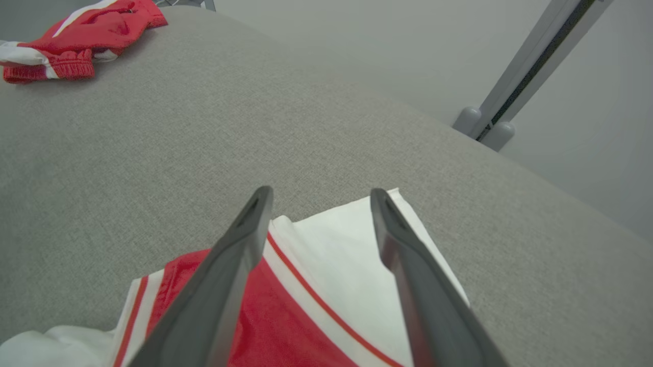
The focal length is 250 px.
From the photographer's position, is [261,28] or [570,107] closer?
[570,107]

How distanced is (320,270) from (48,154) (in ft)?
0.934

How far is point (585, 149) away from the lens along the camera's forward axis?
1.388ft

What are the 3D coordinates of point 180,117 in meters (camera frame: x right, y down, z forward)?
(-0.153, -0.066, 0.261)

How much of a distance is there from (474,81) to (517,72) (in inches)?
2.78

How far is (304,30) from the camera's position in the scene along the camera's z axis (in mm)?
675

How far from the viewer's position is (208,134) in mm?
248

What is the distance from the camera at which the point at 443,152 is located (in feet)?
0.875

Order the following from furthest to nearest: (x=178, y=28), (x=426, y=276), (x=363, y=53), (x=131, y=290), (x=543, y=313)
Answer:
(x=363, y=53)
(x=178, y=28)
(x=543, y=313)
(x=131, y=290)
(x=426, y=276)

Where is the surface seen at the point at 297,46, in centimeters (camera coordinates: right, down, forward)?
(-8.4, -39.2, 72.6)

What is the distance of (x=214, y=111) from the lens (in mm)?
269

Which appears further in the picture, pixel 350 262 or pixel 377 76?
pixel 377 76

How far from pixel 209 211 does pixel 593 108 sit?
0.575m

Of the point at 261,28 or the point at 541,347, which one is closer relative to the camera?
the point at 541,347

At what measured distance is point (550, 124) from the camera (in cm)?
44.0

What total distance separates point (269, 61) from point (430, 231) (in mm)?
303

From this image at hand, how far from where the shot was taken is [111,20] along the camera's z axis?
32.3 cm

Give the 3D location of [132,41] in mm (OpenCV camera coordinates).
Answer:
(-258, -186, 323)

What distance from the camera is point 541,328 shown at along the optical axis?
16.8 centimetres

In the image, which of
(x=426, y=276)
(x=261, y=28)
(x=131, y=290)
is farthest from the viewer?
(x=261, y=28)

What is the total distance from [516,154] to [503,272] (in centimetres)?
43.4

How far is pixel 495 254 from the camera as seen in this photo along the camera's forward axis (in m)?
0.198

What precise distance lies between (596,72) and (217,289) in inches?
22.09
